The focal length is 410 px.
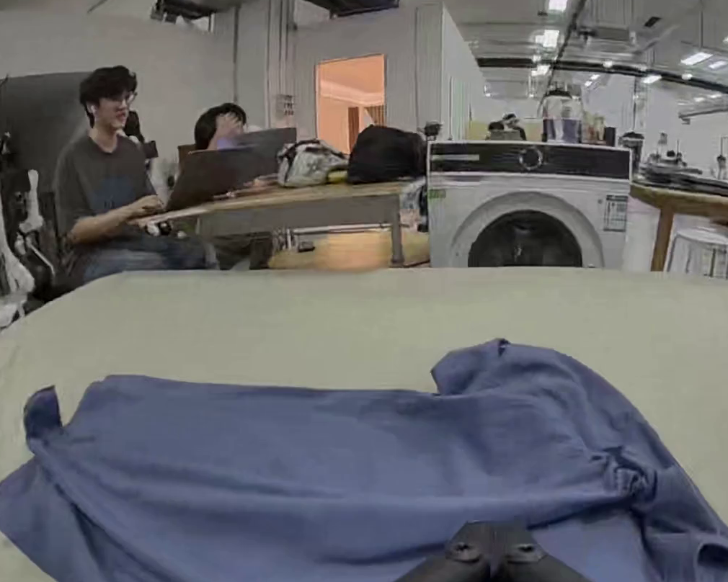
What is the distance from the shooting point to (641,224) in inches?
41.69

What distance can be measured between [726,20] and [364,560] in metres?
9.079

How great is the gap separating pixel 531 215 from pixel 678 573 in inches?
42.10

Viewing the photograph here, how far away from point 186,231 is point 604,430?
63.06 inches

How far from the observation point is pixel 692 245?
5.471 ft

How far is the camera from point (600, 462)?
238 millimetres

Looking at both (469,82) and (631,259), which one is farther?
(469,82)

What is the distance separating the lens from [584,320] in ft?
1.792

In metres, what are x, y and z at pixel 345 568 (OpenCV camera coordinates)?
(-0.023, 0.177, 0.229)

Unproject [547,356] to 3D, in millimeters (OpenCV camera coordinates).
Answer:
(172, 60, 355)

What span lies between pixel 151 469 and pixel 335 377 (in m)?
0.228

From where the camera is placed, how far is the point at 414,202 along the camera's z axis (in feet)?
4.006

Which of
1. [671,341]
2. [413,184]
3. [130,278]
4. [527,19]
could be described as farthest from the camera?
[527,19]

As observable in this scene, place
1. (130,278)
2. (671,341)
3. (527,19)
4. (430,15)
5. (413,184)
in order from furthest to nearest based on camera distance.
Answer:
1. (527,19)
2. (430,15)
3. (130,278)
4. (413,184)
5. (671,341)

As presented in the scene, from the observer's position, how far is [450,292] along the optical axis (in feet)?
2.386

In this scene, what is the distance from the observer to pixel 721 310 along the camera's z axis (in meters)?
0.528

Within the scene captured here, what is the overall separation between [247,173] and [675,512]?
4.910 feet

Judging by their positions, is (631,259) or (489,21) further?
(489,21)

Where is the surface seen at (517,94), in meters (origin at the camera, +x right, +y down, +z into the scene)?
(2.700, -3.909, 7.053)

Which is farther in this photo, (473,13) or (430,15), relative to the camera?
(473,13)

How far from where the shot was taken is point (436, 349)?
511 millimetres

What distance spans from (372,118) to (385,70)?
2.728 feet

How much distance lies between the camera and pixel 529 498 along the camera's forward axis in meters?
0.233
